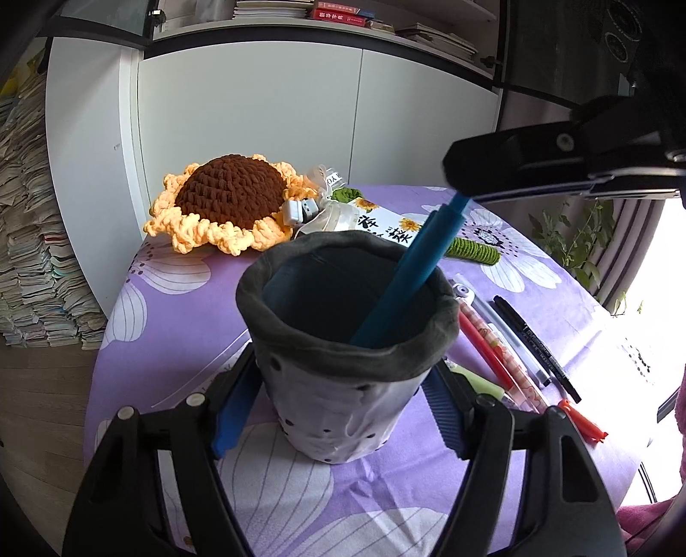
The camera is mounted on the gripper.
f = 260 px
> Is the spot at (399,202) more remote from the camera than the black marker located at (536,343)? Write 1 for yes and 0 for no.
1
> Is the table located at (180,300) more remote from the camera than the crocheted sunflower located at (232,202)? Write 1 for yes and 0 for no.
0
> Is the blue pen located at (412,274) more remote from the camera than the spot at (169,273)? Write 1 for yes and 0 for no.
0
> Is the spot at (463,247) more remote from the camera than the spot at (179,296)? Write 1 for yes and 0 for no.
1
